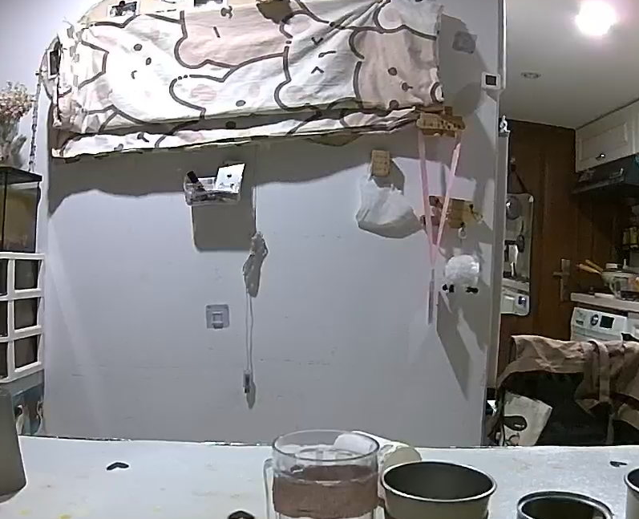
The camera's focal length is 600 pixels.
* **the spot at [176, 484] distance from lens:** 0.6 meters
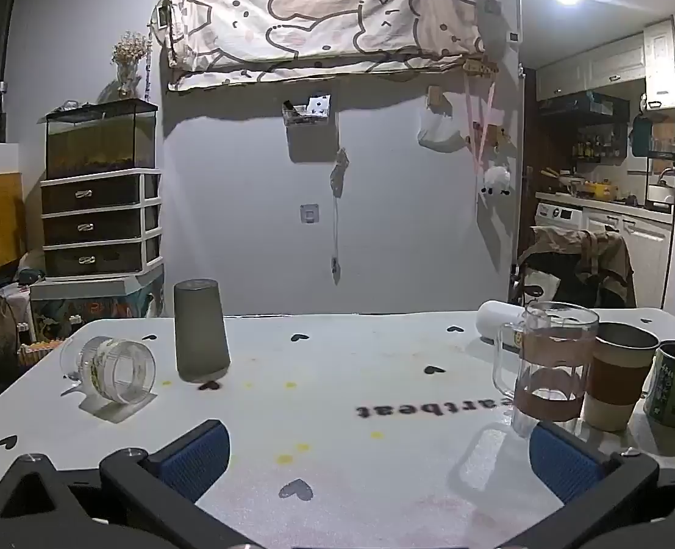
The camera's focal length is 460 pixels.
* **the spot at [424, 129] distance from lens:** 1.3 meters
